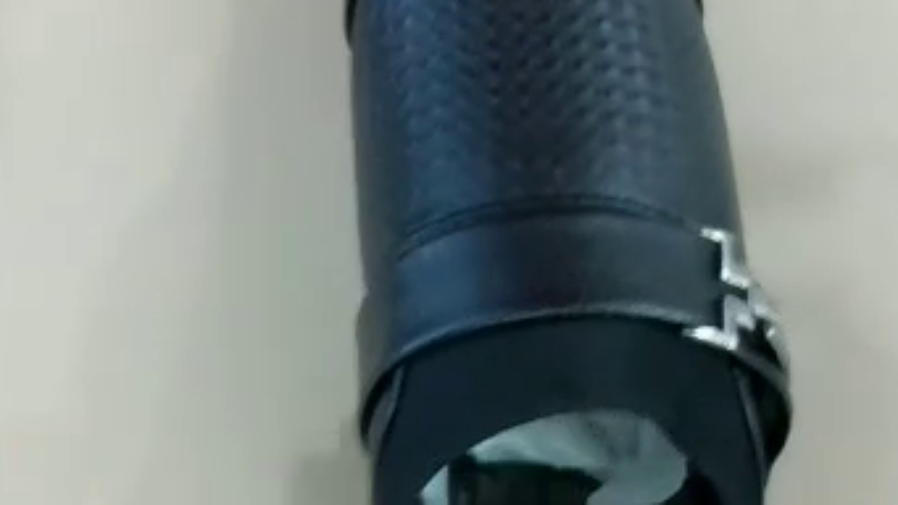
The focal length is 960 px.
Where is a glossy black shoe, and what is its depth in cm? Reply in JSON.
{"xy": [572, 361], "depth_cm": 15.1}
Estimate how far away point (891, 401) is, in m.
0.229
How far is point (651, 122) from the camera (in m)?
0.172
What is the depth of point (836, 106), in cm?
22.4
